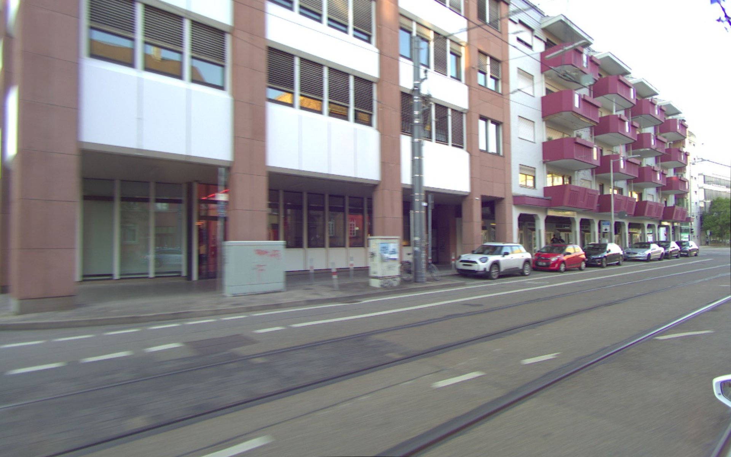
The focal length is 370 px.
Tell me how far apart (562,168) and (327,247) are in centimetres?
1768

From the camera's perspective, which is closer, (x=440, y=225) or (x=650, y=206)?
(x=440, y=225)

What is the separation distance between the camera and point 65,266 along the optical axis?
349 inches

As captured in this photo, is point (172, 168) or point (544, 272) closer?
point (172, 168)

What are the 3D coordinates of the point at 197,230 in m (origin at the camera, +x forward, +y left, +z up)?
(17.93, 8.15, 0.01)

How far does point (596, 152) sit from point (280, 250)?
2863 cm

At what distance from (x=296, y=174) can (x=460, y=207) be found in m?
9.55

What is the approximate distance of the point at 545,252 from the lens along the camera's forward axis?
20199 millimetres

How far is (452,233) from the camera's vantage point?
24.3 m

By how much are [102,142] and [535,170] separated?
2214 centimetres

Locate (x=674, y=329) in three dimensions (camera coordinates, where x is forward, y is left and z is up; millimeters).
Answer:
(6216, -5085, -1570)

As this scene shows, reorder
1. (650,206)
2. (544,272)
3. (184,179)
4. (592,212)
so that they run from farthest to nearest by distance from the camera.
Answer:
(650,206) > (592,212) > (544,272) > (184,179)

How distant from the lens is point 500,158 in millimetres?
20912

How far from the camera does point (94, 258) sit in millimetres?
13465

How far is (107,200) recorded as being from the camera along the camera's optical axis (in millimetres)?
13693

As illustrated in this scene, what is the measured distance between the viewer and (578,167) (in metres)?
26.1

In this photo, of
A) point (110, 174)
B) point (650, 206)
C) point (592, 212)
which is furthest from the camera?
point (650, 206)

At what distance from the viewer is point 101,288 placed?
1191cm

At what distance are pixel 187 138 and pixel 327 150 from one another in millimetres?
4742

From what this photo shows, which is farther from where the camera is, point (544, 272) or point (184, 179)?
point (544, 272)

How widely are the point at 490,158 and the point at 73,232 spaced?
59.4 ft

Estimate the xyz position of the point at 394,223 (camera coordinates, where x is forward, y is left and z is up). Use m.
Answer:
(15.62, -1.08, 0.32)

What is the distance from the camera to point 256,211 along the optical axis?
38.9ft
